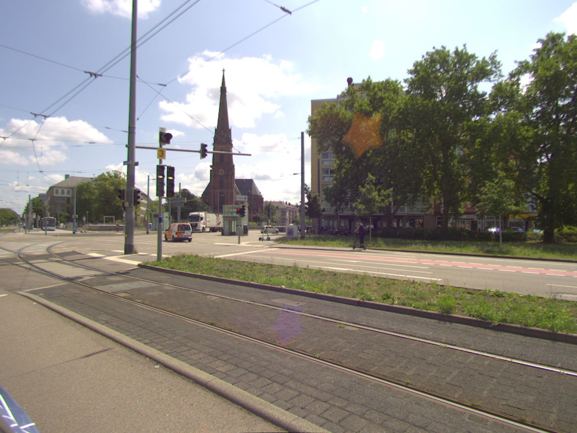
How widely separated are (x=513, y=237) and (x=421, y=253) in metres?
21.1

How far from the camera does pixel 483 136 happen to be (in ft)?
109

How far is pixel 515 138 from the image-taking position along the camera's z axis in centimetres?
2996

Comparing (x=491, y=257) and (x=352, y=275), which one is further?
(x=491, y=257)

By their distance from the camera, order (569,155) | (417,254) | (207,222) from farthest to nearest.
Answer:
(207,222)
(569,155)
(417,254)

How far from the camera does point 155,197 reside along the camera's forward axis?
12334 millimetres

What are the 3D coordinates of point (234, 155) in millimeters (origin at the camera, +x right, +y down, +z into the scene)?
(-3442, -3794, 23093)

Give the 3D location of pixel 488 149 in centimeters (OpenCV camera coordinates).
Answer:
(1700, -556, 3079)

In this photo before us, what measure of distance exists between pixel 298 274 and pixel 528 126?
98.8 feet

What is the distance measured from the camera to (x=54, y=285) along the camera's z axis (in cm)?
900

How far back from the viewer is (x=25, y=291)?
8126 mm

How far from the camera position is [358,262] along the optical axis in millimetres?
16239

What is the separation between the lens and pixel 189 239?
33776 millimetres

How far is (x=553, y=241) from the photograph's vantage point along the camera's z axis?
1328 inches

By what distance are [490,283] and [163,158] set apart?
11.0 m

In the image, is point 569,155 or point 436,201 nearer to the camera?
point 569,155

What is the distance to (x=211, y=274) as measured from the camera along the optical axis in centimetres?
1049

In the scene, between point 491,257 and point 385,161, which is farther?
point 385,161

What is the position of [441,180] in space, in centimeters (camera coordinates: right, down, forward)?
(1696, -387, 4007)

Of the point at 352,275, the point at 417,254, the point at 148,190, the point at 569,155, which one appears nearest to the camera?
the point at 352,275

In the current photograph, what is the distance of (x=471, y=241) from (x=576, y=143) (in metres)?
13.2

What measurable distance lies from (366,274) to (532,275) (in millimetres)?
5761

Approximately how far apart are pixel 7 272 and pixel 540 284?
52.8ft
